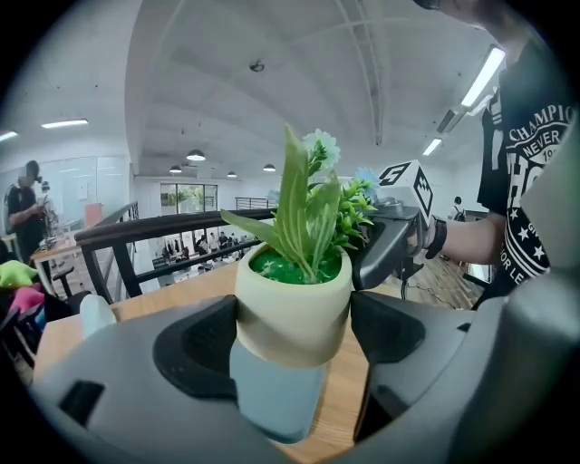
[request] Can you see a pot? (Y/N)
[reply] Y
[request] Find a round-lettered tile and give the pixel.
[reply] This image doesn't seem to have a round-lettered tile in it.
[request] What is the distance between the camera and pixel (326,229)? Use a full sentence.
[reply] Looking through the camera, pixel (326,229) is about 0.085 m away.
